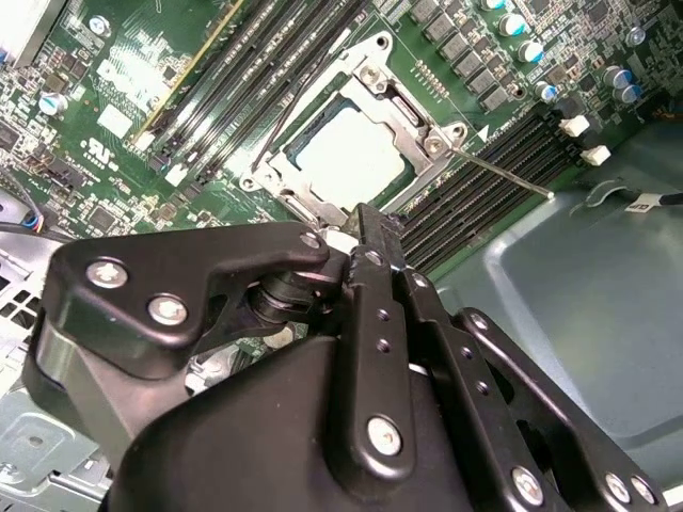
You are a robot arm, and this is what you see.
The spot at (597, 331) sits 164 millimeters from the camera.
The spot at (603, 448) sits 89 millimeters from the camera.
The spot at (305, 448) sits 62 millimeters from the camera.
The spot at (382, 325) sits 89 millimeters from the camera.
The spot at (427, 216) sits 230 millimeters from the camera.
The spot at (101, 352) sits 65 millimeters from the camera.
